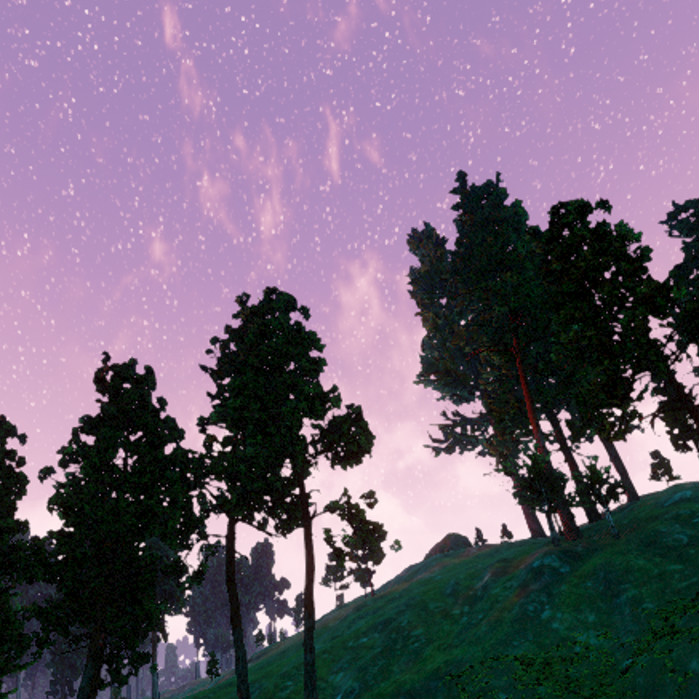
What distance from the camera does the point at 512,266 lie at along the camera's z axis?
63.7 metres

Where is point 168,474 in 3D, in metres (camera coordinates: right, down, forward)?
(-13.31, 9.35, 36.56)

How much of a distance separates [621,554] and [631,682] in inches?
610

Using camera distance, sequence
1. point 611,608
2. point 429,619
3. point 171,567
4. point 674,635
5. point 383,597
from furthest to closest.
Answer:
point 383,597, point 429,619, point 171,567, point 611,608, point 674,635

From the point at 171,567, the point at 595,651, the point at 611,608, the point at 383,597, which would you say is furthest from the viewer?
the point at 383,597

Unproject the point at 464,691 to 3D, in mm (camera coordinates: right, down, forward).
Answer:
(7317, 21922, 30390)

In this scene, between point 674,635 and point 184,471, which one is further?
point 184,471

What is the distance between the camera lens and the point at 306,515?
121ft

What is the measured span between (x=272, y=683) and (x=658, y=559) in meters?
33.3

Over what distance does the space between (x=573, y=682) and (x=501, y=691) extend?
164 inches

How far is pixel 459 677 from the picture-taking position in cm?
3178

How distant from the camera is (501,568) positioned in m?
47.7

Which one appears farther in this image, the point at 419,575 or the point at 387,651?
the point at 419,575

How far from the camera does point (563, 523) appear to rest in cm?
5076

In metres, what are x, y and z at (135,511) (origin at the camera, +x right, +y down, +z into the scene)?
(-13.61, 10.37, 31.24)

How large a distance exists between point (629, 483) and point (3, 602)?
6821 centimetres

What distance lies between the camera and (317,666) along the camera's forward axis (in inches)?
1738

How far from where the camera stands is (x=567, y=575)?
4028 centimetres

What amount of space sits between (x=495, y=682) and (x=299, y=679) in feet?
66.0

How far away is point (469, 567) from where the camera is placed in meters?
54.7

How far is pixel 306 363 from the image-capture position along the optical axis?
38.0 m

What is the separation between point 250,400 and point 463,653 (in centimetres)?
2461
